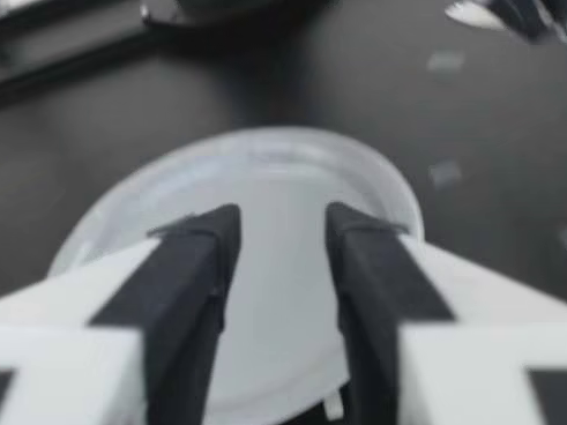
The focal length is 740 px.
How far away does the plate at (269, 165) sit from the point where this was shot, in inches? Estimated at 21.6 inches.
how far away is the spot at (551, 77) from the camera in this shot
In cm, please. Maybe 53.9 centimeters.
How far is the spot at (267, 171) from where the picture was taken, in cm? The camera is 54.4 centimeters from the spot at (267, 171).
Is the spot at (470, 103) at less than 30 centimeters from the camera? No.
